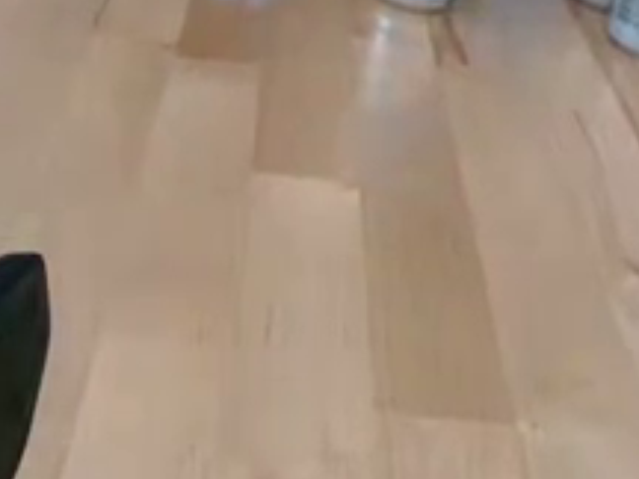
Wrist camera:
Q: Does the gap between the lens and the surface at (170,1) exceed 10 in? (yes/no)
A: Yes
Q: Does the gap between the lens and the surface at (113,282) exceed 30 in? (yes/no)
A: No
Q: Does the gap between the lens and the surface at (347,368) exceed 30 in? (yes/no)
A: No
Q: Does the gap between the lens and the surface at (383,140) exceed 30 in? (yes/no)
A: No
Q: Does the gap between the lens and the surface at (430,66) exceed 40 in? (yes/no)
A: No
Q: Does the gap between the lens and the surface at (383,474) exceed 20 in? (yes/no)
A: No
